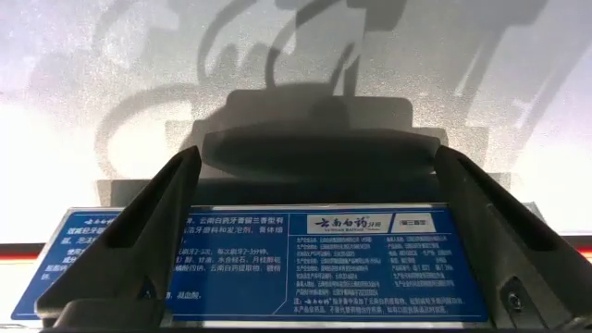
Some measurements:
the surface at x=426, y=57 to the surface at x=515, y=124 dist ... 2 in
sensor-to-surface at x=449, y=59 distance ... 5 in
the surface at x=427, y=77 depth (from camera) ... 5 in
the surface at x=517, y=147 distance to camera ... 5 in
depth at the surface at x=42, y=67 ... 5 in
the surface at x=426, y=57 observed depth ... 5 in
